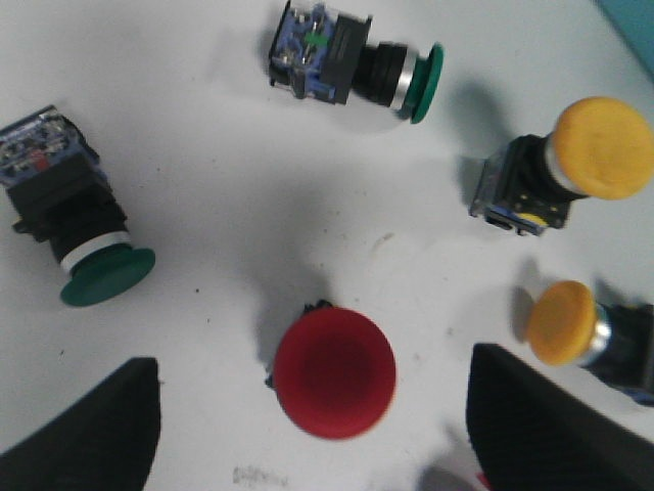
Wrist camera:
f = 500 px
[request] Determine the physical width of the red button at x=334, y=362. In mm, please.
[reply] Looks like 38 millimeters.
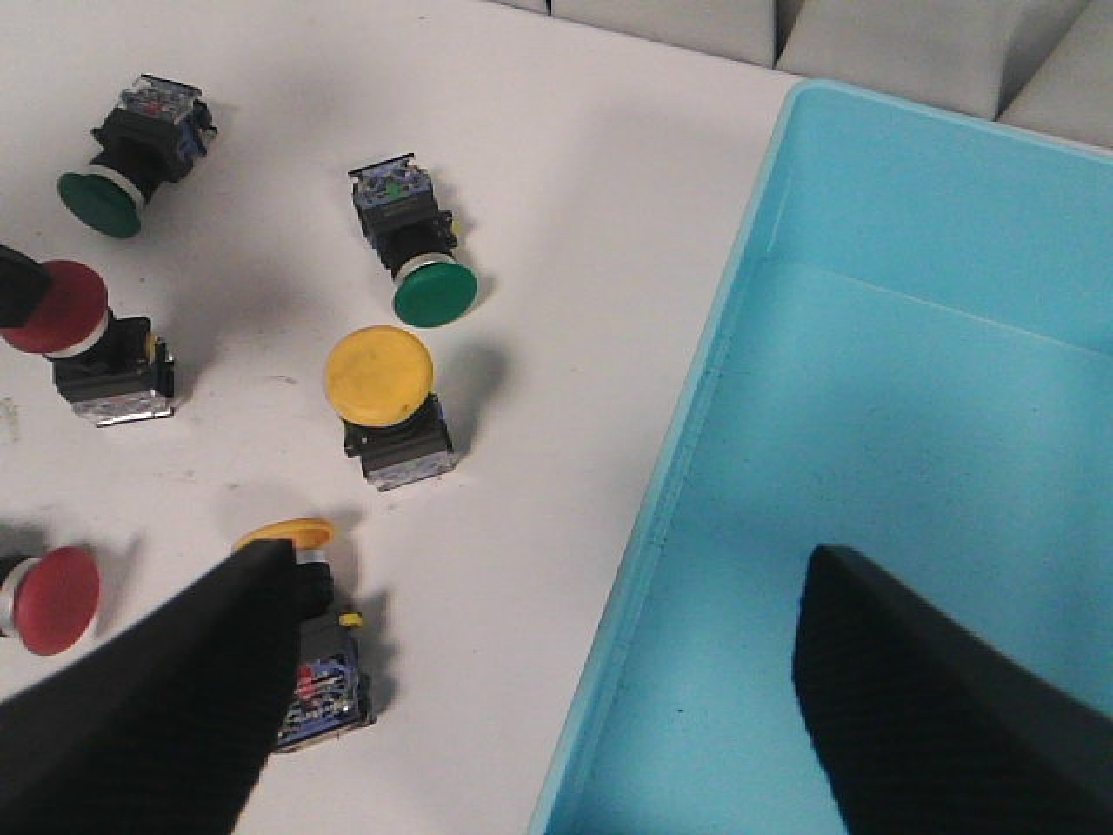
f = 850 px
[request] Determine the physical width of the yellow button at x=379, y=366. In mm, please.
[reply] Looks like 37 millimeters.
